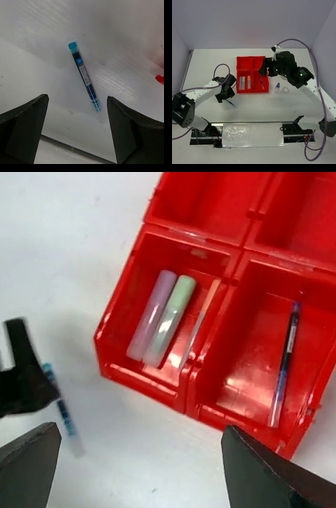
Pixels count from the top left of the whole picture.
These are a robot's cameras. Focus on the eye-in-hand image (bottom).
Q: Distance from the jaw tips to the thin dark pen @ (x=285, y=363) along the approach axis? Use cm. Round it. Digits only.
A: 20
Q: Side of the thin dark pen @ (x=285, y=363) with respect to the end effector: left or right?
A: right
